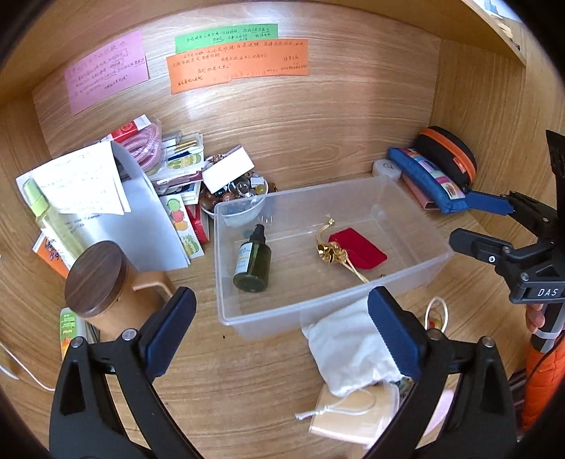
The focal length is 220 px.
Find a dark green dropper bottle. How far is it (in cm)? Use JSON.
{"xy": [254, 260], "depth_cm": 24.5}
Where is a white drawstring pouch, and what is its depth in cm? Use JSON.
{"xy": [348, 348], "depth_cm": 15.1}
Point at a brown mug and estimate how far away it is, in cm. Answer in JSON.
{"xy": [116, 297], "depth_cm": 14.3}
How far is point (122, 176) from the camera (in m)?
0.175
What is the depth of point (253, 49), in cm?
22.9
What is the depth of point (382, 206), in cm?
32.4
